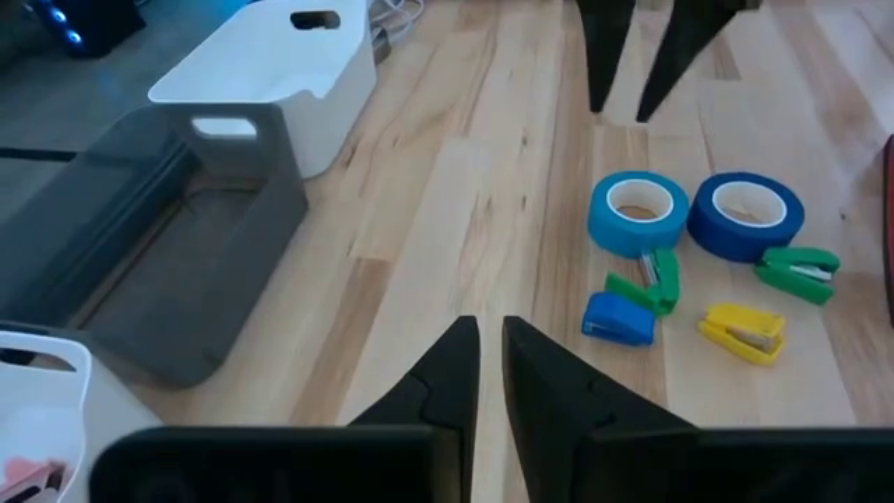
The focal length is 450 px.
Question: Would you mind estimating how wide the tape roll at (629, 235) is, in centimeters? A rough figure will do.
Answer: About 6 centimeters

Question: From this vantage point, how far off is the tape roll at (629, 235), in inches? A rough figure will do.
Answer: About 11 inches

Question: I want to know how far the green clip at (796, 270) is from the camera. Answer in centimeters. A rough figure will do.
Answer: About 27 centimeters

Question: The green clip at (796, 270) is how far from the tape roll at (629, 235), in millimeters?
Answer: About 97 millimeters

